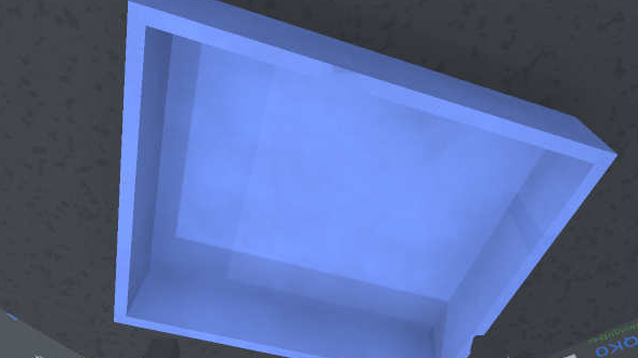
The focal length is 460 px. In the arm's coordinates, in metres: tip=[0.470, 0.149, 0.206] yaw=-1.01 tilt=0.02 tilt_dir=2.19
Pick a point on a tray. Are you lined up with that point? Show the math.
Tray: at (327, 193)
Spot straight below the gripper: (328, 179)
Error right in the image ≈ 0.000 m
Error up in the image ≈ -0.008 m
Image right, in the arm's axes = (cos(yaw), sin(yaw)) = (cos(-1.01), sin(-1.01)) = (0.532, -0.847)
Image up, in the arm's axes = (-sin(yaw), cos(yaw)) = (0.847, 0.532)
Move = error right × image right + error up × image up = 0.000 × (0.532, -0.847) + (-0.008) × (0.847, 0.532) = (-0.007, -0.004) m
Target = tip + move = (0.470, 0.149) + (-0.007, -0.004) = (0.463, 0.145) m
Distance to move = √((-0.007)² + (-0.004)²) = 0.008 m
Lined up (within 0.02 m)? 0.008 < 0.02, so yes
